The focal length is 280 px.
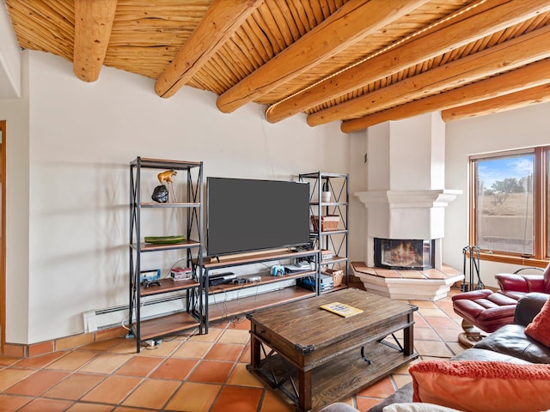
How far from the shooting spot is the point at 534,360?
1434mm

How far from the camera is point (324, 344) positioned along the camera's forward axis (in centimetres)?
168

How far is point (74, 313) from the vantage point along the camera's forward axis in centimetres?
246

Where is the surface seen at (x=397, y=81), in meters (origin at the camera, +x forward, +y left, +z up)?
(2.96, -1.30, 1.33)

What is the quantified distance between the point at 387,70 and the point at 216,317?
2846 mm

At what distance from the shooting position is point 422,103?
3404 millimetres

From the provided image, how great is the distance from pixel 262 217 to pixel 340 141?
2018 mm

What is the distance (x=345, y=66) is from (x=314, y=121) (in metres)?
1.29

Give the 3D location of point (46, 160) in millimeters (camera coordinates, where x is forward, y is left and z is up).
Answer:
(2350, 1924, 388)

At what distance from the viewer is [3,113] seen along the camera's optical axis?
90.1 inches

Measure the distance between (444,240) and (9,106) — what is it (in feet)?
17.4

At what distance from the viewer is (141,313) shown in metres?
2.80

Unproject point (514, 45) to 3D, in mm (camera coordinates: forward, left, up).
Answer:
(2174, -1867, 1250)

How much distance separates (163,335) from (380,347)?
190 cm

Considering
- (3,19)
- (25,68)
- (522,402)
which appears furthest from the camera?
(25,68)

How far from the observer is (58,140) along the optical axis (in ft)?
7.84

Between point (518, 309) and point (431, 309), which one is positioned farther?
point (431, 309)

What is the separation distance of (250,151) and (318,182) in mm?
1027

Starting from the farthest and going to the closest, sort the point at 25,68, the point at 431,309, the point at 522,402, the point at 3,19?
the point at 431,309, the point at 25,68, the point at 3,19, the point at 522,402

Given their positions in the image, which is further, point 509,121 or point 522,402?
point 509,121

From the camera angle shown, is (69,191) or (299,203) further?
(299,203)

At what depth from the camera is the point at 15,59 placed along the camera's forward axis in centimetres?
216

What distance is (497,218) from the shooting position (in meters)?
3.81
